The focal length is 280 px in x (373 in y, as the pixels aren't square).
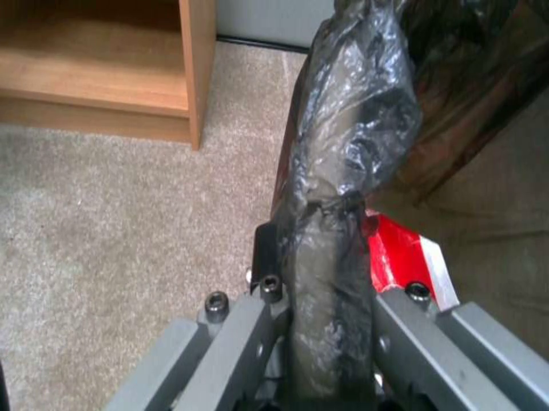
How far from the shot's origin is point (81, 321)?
1.204 ft

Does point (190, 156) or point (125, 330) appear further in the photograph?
point (190, 156)

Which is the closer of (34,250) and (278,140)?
(34,250)

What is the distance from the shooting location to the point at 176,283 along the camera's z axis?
408 millimetres

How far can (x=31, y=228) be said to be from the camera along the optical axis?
412 millimetres

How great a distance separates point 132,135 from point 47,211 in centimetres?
16.4

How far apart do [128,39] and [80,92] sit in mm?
143

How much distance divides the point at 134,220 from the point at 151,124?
14.2 centimetres

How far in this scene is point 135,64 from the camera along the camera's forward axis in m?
0.519

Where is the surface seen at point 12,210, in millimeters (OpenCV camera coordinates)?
(-395, 3, 419)

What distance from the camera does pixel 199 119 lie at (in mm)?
509

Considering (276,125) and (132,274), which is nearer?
(132,274)

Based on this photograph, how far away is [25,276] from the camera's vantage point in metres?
0.380

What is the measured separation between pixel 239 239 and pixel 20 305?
0.295 meters

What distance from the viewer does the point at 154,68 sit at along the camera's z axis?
0.522m

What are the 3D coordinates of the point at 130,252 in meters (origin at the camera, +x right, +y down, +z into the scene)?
(-0.217, 0.050, 0.420)

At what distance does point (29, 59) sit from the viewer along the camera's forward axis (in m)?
0.483

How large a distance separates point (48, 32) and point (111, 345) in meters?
0.471

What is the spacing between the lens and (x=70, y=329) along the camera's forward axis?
14.19 inches

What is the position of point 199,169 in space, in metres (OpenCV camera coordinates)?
(-0.136, -0.052, 0.511)

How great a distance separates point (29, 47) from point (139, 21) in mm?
194
